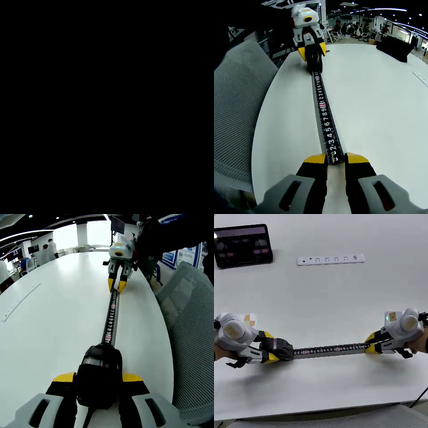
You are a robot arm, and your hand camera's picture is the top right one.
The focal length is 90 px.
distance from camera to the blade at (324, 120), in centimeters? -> About 15.0 centimeters.
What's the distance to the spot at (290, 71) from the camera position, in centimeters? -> About 32.4 centimeters.
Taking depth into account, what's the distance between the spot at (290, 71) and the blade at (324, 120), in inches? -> About 10.3 inches.
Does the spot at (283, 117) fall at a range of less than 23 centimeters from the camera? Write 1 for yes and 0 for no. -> 1
